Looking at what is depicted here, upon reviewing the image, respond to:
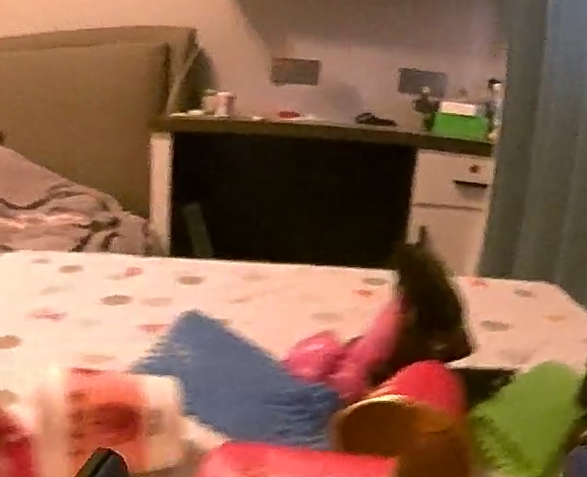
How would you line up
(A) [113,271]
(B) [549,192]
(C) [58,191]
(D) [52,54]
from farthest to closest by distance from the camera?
(D) [52,54]
(C) [58,191]
(B) [549,192]
(A) [113,271]

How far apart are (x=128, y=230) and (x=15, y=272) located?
0.83 metres

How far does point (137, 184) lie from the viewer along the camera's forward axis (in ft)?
5.53

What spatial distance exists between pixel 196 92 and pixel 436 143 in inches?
35.03

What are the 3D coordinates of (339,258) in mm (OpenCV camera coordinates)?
(136, 59, 1647)

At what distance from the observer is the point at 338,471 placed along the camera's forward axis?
21.5 centimetres

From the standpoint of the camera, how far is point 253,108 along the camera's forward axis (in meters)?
1.96

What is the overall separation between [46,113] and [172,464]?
1.69 m

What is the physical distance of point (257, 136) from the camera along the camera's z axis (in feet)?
5.49

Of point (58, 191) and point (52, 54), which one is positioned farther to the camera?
point (52, 54)

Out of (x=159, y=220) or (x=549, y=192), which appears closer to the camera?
(x=549, y=192)

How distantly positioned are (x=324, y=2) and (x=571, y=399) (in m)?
1.81

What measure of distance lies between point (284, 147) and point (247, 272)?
1.01m

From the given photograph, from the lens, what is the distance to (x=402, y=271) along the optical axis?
358mm

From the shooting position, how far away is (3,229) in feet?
4.27

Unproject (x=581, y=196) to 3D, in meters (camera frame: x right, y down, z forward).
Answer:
(0.515, -0.087, 0.908)

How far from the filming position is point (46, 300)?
541 millimetres

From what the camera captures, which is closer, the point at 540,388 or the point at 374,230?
the point at 540,388

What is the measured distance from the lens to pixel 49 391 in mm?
252

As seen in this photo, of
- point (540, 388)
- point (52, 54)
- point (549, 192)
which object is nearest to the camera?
point (540, 388)

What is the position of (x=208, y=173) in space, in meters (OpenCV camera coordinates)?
(-0.274, -0.210, 1.766)

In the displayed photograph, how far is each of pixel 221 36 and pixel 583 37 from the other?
1321 mm

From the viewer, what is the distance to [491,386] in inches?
14.34
